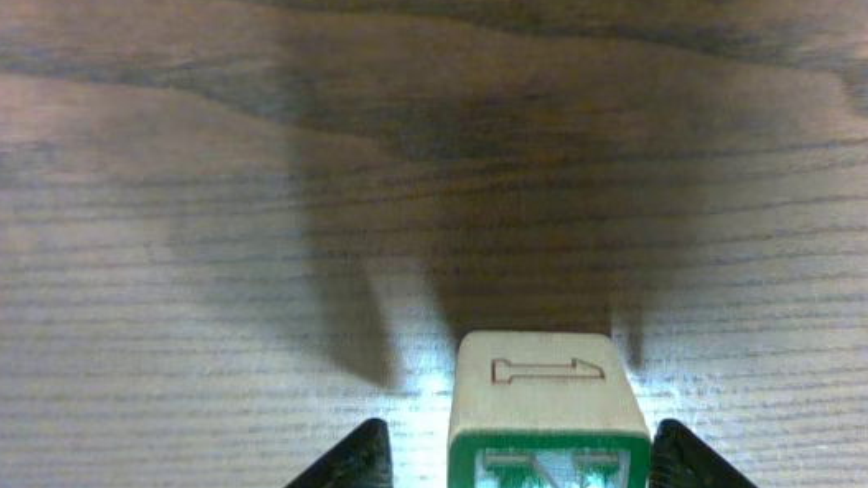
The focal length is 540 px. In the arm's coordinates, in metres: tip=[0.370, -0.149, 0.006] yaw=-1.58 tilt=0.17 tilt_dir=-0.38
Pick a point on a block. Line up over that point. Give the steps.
Block: pixel (550, 439)
Spot straight below the gripper: (510, 451)
Error right in the picture ≈ 0.005 m
Error up in the picture ≈ 0.013 m
Picture right, in the arm's axes = (cos(yaw), sin(yaw)) = (cos(-1.58), sin(-1.58)) = (-0.009, -1.000)
Picture up, in the arm's axes = (-sin(yaw), cos(yaw)) = (1.000, -0.009)
Move = error right × picture right + error up × picture up = 0.005 × (-0.009, -1.000) + 0.013 × (1.000, -0.009) = (0.013, -0.005) m
Goal = tip + move = (0.370, -0.149) + (0.013, -0.005) = (0.383, -0.154) m
Distance to move = √(0.013² + (-0.005)²) = 0.014 m
Lined up before the move (within 0.02 m)? 0.014 < 0.02, so yes
